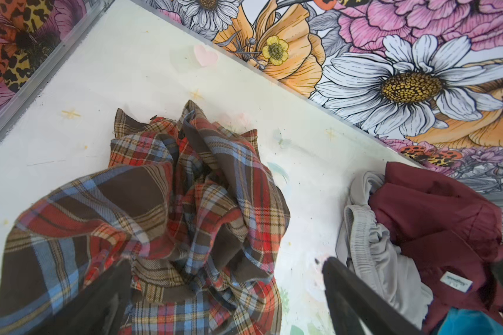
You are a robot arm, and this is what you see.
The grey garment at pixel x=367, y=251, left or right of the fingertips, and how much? Right by 25.7 cm.
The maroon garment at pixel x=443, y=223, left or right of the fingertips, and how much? Right by 36.3 cm.
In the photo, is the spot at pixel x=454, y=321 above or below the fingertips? Below.
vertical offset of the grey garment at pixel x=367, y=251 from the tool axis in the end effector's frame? Down by 21.7 cm.
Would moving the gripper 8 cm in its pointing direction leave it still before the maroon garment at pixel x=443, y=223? Yep.
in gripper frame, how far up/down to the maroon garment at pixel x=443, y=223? Down by 15.2 cm.
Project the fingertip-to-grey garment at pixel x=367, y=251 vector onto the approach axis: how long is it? 18.7 cm.
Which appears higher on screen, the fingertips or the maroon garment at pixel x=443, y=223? The maroon garment at pixel x=443, y=223.
